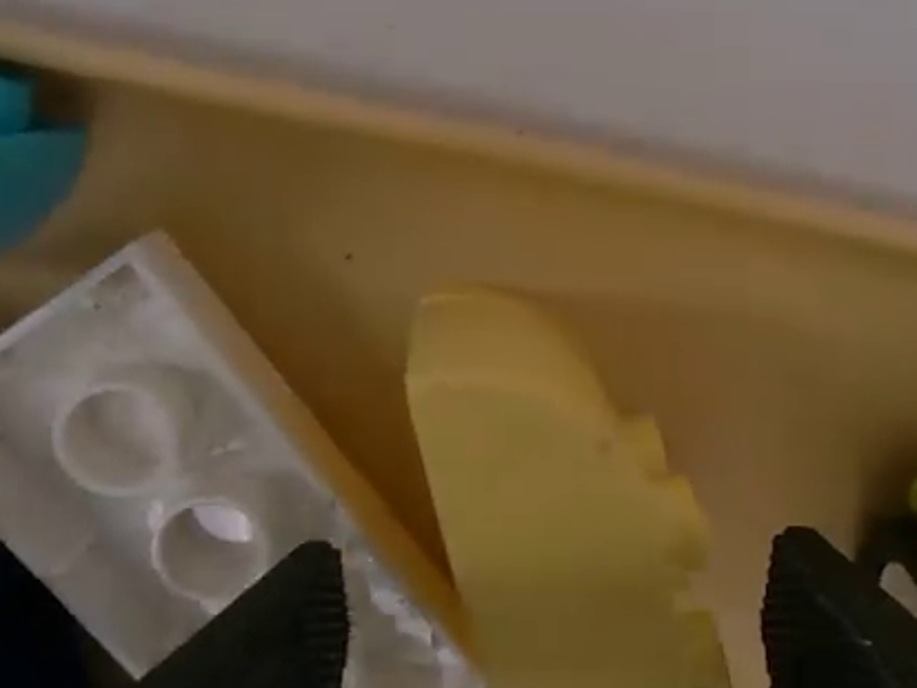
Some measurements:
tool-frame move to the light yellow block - Right 0.1 centimetres, then up 1.0 centimetres, then back 0.4 centimetres.
